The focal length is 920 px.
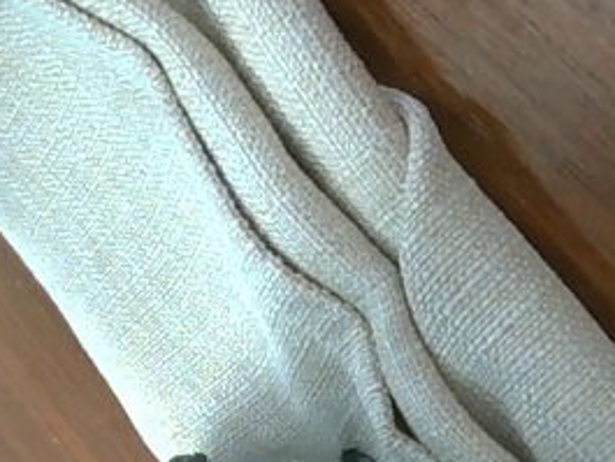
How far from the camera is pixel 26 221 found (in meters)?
0.161

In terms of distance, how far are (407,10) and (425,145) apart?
0.054 feet

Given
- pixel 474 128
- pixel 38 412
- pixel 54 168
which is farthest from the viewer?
pixel 38 412

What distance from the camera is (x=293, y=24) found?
0.118 metres

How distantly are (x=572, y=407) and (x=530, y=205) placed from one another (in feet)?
0.082

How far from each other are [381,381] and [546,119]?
0.129ft

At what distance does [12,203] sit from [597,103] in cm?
10.2

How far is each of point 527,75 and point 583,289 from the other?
1.05 inches

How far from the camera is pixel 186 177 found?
5.06 inches

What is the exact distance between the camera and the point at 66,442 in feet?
0.768

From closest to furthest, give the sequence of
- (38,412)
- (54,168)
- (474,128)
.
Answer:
1. (474,128)
2. (54,168)
3. (38,412)

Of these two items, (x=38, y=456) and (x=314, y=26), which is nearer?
(x=314, y=26)

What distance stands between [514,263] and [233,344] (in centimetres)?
4.8

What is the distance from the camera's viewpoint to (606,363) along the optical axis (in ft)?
0.355

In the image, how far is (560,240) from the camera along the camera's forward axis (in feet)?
0.370

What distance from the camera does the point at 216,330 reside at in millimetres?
141

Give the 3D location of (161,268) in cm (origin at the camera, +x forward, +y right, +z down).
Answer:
(14.4, -2.3, 0.6)

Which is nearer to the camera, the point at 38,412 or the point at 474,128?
the point at 474,128

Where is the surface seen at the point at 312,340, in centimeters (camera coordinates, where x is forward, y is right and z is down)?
(12.3, 0.1, 1.5)

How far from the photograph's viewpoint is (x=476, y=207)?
0.113 m

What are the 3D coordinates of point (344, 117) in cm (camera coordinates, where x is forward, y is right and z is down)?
(11.6, 0.4, -1.4)

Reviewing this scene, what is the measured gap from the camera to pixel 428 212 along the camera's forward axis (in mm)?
112

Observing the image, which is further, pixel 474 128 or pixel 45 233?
pixel 45 233
